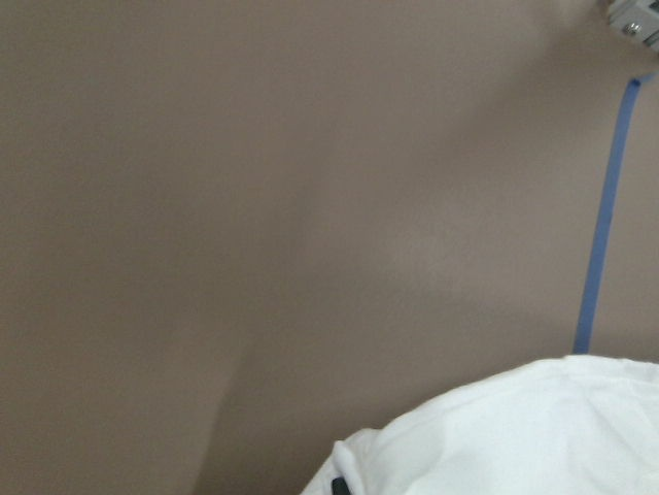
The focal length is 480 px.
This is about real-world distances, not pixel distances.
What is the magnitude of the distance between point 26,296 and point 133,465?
8.4cm

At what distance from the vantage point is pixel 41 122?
21.8cm

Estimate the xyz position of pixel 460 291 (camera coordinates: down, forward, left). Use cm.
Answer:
(2.2, 25.5, -7.0)

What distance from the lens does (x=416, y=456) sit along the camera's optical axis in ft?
0.674

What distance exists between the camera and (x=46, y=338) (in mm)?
200

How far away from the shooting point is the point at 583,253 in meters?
0.282

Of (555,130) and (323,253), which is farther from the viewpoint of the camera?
(555,130)

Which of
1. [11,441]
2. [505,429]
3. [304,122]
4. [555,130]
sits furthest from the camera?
[555,130]

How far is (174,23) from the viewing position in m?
0.245

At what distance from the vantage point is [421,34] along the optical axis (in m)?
0.286

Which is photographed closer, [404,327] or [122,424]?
[122,424]

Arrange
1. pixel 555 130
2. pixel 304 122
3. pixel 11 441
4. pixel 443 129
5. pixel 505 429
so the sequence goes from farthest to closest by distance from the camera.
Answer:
1. pixel 555 130
2. pixel 443 129
3. pixel 304 122
4. pixel 505 429
5. pixel 11 441

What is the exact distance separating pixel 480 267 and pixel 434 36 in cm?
14.2

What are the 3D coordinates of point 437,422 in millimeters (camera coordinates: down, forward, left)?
(77, 214, -48)

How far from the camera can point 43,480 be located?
0.189 meters

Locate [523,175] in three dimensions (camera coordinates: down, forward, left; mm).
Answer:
(-44, 283, -114)

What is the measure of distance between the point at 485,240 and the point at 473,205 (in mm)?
21

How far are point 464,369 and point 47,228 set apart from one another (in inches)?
8.21

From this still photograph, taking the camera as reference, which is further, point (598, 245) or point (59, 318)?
point (598, 245)

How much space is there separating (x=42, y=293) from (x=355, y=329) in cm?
14.0

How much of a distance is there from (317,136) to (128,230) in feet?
0.346

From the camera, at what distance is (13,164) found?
21.1cm

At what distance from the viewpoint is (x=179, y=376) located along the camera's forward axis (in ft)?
0.690
